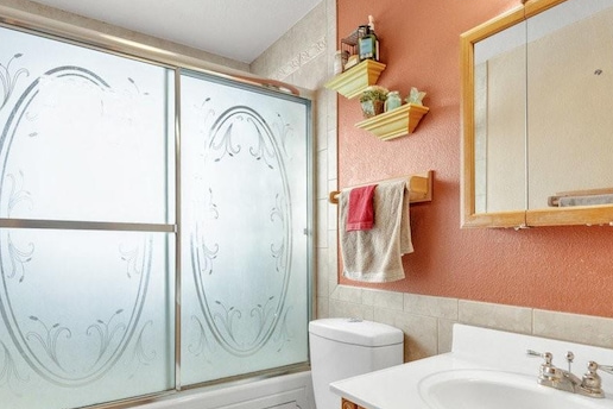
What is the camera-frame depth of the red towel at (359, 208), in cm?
167.8
